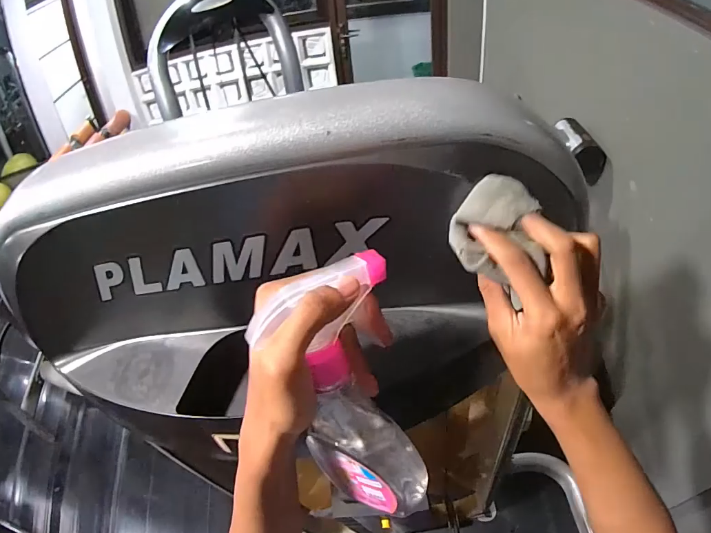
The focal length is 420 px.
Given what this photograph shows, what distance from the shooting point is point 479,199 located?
257 millimetres

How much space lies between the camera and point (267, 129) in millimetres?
263

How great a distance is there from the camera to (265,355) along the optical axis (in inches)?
8.40

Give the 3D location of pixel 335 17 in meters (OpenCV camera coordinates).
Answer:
(-0.189, -1.441, 2.178)

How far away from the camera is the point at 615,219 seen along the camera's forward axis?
3.174 ft

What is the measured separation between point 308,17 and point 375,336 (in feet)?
10.499

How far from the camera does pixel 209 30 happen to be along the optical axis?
1468mm

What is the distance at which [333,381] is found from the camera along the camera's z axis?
249 mm

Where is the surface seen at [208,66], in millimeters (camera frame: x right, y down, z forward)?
(-1031, -1258, 2452)

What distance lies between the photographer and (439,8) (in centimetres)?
206.5

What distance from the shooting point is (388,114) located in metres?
0.258

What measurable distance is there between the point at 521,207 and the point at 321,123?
14.0 cm

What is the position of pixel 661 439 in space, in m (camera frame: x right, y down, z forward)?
(0.682, 0.432, 0.737)

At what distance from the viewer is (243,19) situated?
60.12 inches

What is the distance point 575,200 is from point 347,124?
0.193m
